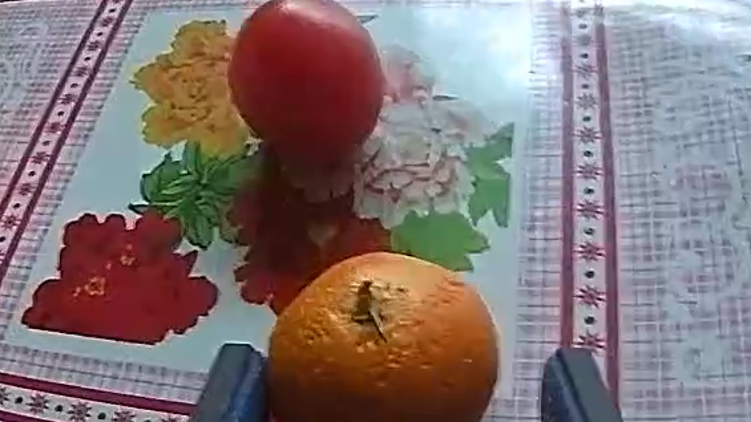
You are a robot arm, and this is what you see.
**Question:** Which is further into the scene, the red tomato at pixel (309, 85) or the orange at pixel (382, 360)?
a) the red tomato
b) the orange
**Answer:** a

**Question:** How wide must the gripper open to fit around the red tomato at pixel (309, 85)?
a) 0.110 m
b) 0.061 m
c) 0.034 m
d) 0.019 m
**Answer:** c

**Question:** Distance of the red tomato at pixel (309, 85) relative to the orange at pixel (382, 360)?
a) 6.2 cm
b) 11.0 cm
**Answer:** a

